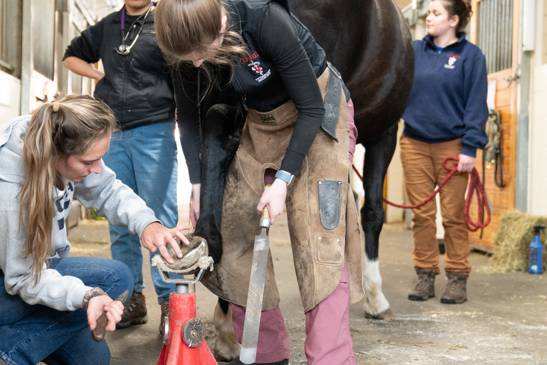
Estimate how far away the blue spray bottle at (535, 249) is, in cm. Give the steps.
Edges: (537, 225), (535, 273)
Actual size ≈ 31.2 cm
Size in pixels = sqrt((537 - 535)^2 + (273 - 225)^2) = 48 px
Focal length ≈ 650 px
Depth = focal length * actual size / size in pixels = 650 * 31.2 / 48 = 422.5 cm
